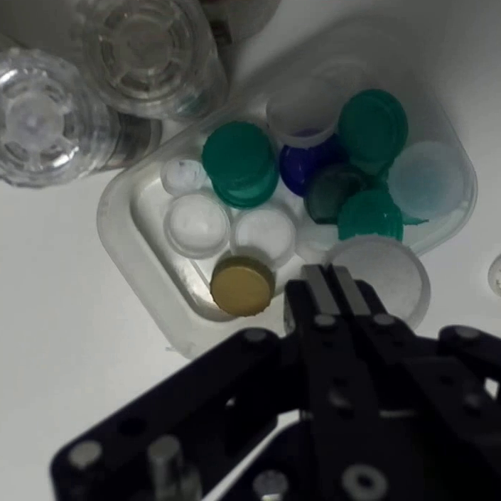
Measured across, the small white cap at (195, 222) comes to 4.0 centimetres.
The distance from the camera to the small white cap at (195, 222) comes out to 29.9 centimetres.
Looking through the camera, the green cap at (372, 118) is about 27.1 centimetres away.
